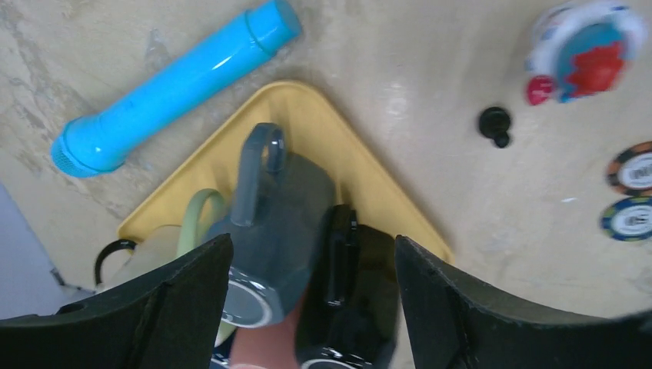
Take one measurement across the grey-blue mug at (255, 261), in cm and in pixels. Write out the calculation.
Physical size ~ 12.6 cm
Endpoints: (231, 323), (299, 155)
Apparent size = sqrt((299 - 231)**2 + (323 - 155)**2) = 181 px
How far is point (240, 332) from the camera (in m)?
0.29
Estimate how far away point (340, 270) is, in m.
0.23
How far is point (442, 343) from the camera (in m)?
0.09
